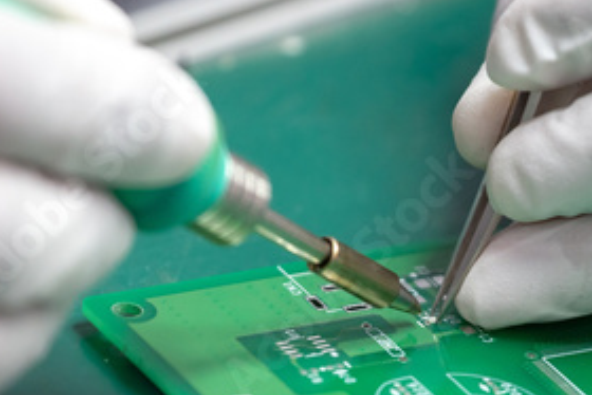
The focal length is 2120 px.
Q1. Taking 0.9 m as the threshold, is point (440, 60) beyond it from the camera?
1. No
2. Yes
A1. 1. No

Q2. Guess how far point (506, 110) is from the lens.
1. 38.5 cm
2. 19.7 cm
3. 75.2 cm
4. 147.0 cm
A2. 1. 38.5 cm

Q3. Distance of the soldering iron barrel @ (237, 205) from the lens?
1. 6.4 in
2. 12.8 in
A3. 2. 12.8 in

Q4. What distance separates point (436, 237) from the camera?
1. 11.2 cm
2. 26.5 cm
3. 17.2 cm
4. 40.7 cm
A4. 4. 40.7 cm

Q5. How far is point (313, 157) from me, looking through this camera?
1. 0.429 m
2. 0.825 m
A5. 1. 0.429 m

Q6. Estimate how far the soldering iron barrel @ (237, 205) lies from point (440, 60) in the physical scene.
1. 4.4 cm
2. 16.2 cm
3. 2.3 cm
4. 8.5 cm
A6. 2. 16.2 cm

